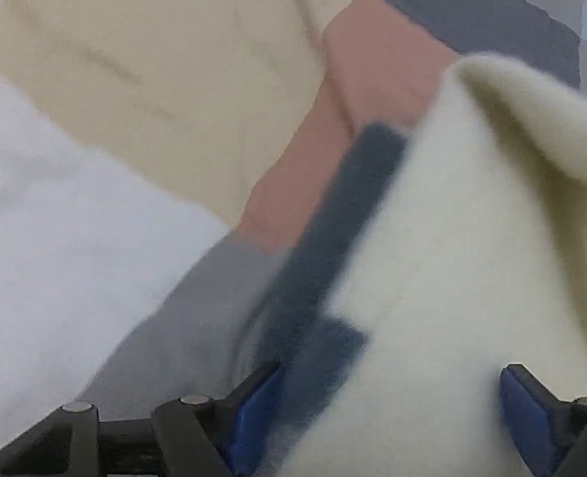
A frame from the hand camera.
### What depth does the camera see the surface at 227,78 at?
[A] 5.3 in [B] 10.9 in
B

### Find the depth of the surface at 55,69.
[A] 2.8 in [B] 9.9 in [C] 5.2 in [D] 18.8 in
B

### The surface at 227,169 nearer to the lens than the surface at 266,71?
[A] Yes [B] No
A

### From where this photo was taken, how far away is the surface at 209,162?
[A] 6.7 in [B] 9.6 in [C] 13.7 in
B

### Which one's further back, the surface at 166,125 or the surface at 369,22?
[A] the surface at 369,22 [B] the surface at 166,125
A

